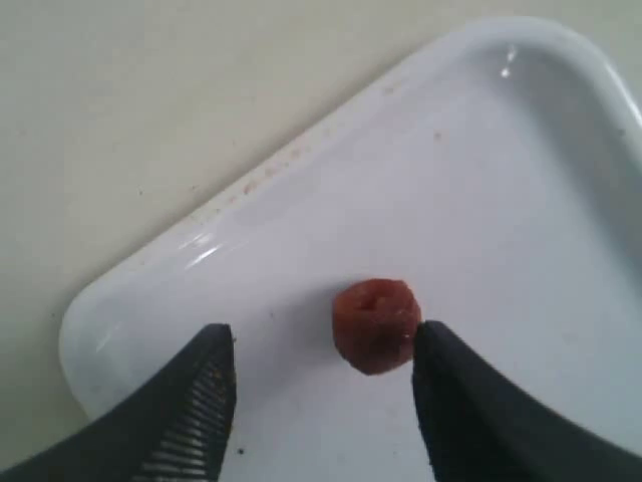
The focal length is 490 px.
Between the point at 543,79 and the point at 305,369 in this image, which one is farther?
the point at 305,369

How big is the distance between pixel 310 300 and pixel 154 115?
7.7cm

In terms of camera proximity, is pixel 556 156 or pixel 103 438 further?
pixel 556 156

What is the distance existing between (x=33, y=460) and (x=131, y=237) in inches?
4.33

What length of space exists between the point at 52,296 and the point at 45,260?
1.4 centimetres

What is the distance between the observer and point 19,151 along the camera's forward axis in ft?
0.57

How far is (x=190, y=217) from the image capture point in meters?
0.16

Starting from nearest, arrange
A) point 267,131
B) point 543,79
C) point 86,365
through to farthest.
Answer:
point 543,79, point 267,131, point 86,365

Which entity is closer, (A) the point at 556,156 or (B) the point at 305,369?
(A) the point at 556,156

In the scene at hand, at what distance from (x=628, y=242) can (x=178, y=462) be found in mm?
121

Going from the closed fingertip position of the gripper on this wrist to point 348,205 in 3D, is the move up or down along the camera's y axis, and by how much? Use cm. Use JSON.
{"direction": "up", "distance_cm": 3.9}

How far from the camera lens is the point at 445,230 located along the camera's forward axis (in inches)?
5.60

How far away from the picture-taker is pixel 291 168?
0.486 ft

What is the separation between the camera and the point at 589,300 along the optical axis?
0.14 meters

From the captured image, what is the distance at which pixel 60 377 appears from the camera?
0.629 ft

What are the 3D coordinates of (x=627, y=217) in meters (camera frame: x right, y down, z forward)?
(0.080, -0.001, 0.130)

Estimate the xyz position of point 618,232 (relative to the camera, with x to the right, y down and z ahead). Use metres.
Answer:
(0.079, 0.003, 0.132)

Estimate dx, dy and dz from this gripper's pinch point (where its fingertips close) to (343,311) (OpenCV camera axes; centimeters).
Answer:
(0.5, -0.9, 1.6)

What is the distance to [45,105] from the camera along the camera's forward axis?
16.8 cm

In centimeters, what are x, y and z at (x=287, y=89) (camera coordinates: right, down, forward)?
(-0.9, -3.9, 14.6)

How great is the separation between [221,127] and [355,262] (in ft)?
0.19

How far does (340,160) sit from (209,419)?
0.259 feet

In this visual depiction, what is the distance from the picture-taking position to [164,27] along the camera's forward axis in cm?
15.1

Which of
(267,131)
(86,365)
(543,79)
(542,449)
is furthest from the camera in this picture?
(86,365)

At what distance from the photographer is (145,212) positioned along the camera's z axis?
0.545 feet

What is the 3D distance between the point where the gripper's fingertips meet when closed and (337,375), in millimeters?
43

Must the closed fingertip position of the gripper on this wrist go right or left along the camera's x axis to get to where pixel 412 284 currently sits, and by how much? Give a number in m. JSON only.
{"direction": "right", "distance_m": 0.026}
